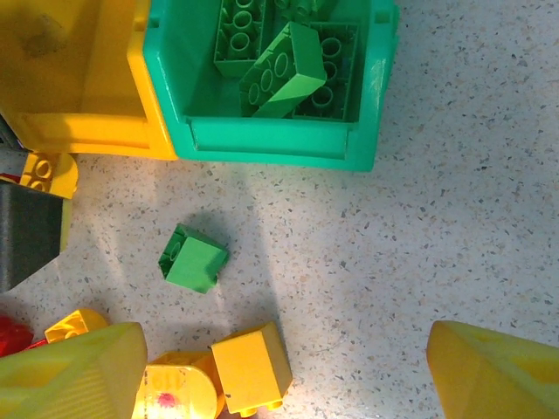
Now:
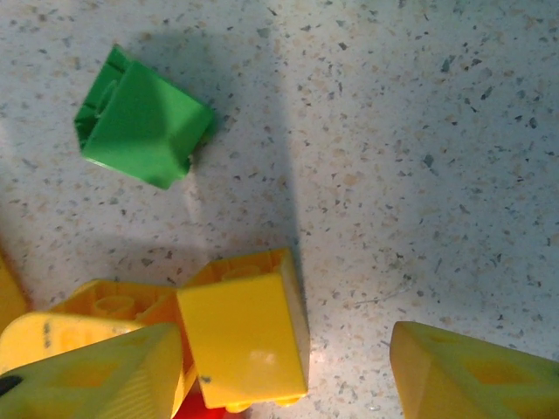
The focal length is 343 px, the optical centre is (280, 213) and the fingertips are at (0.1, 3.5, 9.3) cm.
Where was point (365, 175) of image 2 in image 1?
[310, 275]
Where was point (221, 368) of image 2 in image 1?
[235, 388]
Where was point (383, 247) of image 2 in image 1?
[327, 315]
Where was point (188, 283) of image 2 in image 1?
[217, 342]
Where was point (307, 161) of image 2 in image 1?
[279, 270]
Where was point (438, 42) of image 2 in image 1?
[337, 203]
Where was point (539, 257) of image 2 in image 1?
[416, 313]
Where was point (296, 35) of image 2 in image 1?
[266, 207]
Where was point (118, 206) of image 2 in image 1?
[179, 305]
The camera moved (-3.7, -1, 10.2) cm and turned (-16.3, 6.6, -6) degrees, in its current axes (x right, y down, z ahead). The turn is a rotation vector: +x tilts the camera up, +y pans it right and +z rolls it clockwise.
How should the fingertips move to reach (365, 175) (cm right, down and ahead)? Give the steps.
Same point in image 1: (310, 275)
Lens distortion: small
With the camera's turn undone = (310, 275) rotated by (16.3, -6.6, 6) degrees = (269, 177)
Disparity in x = 269 − 365 = -96 px
Pixels from centre = 269 − 280 = -11 px
Depth = (focal length × move right − pixels from centre × move ahead) ÷ disparity = (343 × (-3.7) − (-11) × 10.2) ÷ (-96) = (-1269.1 − (-112.2)) ÷ (-96) = -1156.9 ÷ (-96) = 12.1 cm
Right of the camera = (x − centre x) × depth ÷ focal length = (365 − 280) × 12.1 ÷ 343 = 3.0 cm
Down from the camera = (y − centre y) × depth ÷ focal length = (175 − 213) × 12.1 ÷ 343 = -1.3 cm
Offset = (right, down, depth) − fingertips = (3.0, -1.3, 12.1) − (0.1, 3.5, 9.3) = (2.9, -4.8, 2.8) cm
Between the fingers? no
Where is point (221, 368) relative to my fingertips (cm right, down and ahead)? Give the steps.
Same point in image 1: (235, 388)
Lens distortion: small
With the camera's turn undone = (235, 388) rotated by (16.3, -6.6, 6) degrees = (188, 274)
Disparity in y = 274 − 368 = -94 px
Pixels from centre = 274 − 213 = 61 px
Depth = (focal length × move down − pixels from centre × move ahead) ÷ disparity = (343 × (-1) − 61 × 10.2) ÷ (-94) = (-343 − 622.2) ÷ (-94) = -965.2 ÷ (-94) = 10.3 cm
Right of the camera = (x − centre x) × depth ÷ focal length = (221 − 280) × 10.3 ÷ 343 = -1.8 cm
Down from the camera = (y − centre y) × depth ÷ focal length = (368 − 213) × 10.3 ÷ 343 = 4.7 cm
Offset = (right, down, depth) − fingertips = (-1.8, 4.7, 10.3) − (0.1, 3.5, 9.3) = (-1.9, 1.2, 1.0) cm
Between the fingers? maybe
